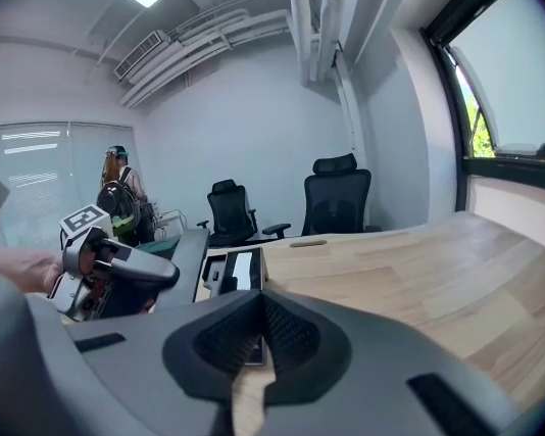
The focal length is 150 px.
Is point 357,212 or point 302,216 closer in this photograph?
point 357,212

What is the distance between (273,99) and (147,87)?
6.037 ft

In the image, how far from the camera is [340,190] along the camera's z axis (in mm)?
1051

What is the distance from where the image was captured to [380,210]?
140.3 cm

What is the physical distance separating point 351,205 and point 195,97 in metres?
2.343

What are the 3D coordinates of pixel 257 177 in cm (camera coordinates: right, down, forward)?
(-17.8, -49.9, 182.7)

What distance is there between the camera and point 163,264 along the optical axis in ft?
0.493

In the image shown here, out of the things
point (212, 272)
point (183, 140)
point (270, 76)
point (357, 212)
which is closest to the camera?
point (212, 272)

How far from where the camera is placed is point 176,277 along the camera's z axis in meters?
0.156

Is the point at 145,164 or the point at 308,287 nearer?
the point at 308,287

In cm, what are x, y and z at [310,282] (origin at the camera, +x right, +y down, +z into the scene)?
(8.0, 13.3, 30.4)

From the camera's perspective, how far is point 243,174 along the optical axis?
1.842 meters

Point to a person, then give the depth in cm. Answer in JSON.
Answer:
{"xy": [118, 194], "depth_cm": 79.1}

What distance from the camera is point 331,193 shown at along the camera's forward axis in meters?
1.089

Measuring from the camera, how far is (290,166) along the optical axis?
1.732 metres

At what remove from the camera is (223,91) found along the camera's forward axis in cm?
157.9

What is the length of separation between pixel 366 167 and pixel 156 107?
9.968ft

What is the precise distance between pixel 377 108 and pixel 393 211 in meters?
0.875
